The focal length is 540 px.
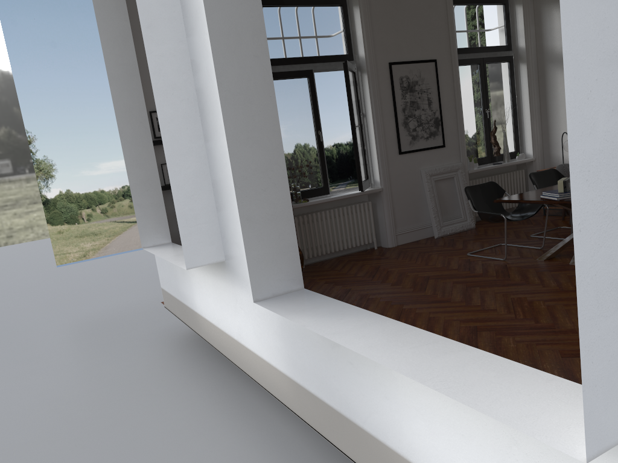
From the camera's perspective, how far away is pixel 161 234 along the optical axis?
5.38 meters

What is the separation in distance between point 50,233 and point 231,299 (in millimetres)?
6058

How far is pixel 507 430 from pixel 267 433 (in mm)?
2540

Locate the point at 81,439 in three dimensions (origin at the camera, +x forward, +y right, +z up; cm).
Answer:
(428, -182, -157)

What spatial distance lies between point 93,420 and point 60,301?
217 inches

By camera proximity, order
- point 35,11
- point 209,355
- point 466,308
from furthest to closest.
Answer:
1. point 35,11
2. point 209,355
3. point 466,308

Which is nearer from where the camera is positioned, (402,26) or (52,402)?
(52,402)

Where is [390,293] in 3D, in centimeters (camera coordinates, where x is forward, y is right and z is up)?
(562, 86, -53)

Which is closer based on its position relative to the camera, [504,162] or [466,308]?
[466,308]

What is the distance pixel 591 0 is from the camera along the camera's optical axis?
1007mm

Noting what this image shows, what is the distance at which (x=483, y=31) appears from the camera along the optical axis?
8.87 m

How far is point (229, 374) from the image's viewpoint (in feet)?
16.9

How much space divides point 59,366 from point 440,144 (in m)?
6.08

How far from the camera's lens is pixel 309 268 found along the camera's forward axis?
24.2ft

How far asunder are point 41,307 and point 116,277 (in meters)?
1.89

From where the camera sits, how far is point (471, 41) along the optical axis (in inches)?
345

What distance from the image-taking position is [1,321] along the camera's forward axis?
28.4 feet

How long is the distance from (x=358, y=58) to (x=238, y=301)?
16.4ft

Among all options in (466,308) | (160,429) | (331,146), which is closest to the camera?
(160,429)

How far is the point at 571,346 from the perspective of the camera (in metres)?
3.73

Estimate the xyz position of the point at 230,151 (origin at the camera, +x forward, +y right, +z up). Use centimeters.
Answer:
(262, -38, 45)

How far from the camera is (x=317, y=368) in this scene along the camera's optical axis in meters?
2.95

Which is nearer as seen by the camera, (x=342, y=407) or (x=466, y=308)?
(x=342, y=407)
